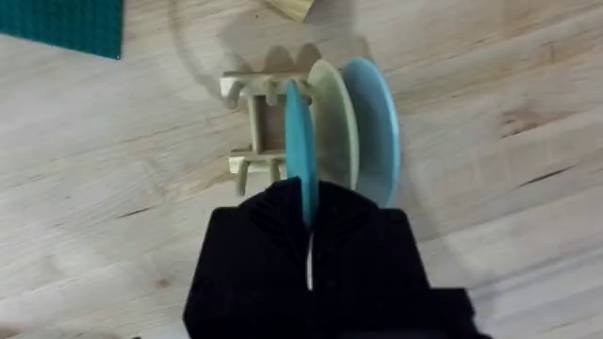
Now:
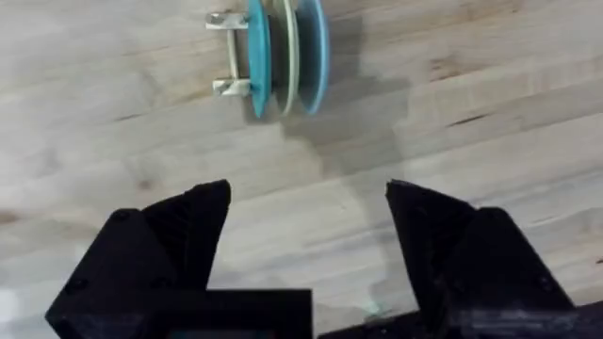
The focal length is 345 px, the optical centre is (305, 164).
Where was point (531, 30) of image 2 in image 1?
out of view
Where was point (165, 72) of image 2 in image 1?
[177, 156]
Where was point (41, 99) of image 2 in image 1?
[28, 201]
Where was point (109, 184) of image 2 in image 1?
[121, 285]
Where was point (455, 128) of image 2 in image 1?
[529, 186]
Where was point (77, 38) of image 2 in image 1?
[63, 127]
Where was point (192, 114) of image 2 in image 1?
[214, 201]
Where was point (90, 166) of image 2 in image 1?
[96, 268]
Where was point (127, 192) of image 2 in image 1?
[143, 292]
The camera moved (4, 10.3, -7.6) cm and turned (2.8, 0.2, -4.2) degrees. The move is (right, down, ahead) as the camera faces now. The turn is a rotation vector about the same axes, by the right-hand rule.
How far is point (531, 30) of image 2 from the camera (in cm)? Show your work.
Same point in image 1: out of view, so can't triangulate
Depth by eye ≈ 39.8 cm
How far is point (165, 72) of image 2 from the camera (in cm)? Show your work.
Same point in image 1: (177, 156)
Lens distortion: small
With the camera's turn undone = (177, 156) rotated by (-2.8, -0.2, 4.2) degrees = (176, 163)
Parallax in y = 163 - 72 = 91 px
Pixels from centre = 163 - 164 = -1 px
Depth = (focal length · move down - pixels from centre · move ahead) / parallax = (345 · 10.3 - (-1) · (-7.6)) / 91 = (3553.5 - 7.6) / 91 = 3545.9 / 91 = 39.0 cm
